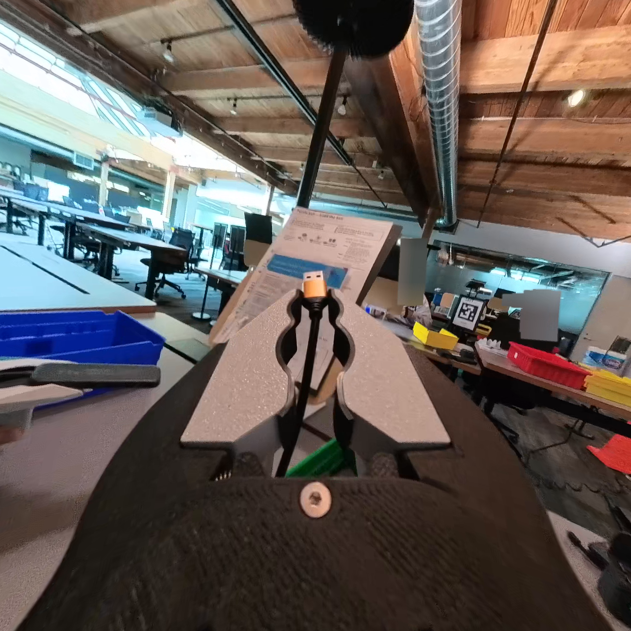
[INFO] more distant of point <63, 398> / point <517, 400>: point <517, 400>
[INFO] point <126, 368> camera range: 0.33 metres
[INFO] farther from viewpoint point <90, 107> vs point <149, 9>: point <90, 107>
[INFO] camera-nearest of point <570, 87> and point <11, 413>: point <11, 413>
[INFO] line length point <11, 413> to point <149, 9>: 4.54 metres
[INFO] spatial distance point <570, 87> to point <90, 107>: 7.19 metres
